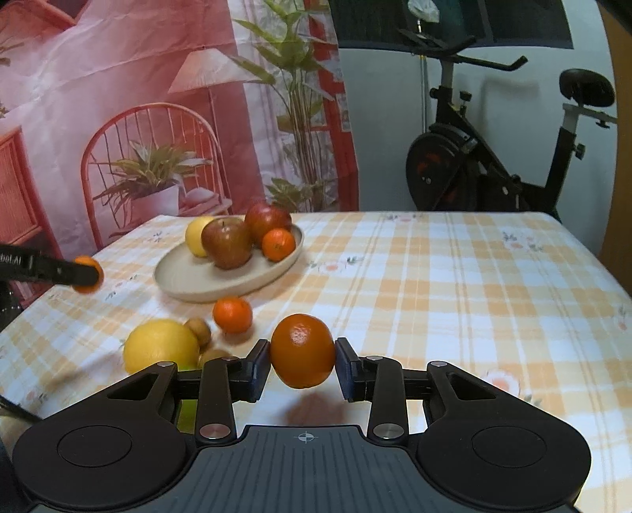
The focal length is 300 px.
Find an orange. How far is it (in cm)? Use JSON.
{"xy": [301, 342], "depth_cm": 13.1}
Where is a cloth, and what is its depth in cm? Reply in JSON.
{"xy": [503, 296], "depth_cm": 22.9}
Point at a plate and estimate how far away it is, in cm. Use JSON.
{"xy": [189, 278], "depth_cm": 35.7}
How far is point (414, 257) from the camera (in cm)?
32.0
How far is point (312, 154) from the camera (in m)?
0.941
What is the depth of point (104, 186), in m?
0.629
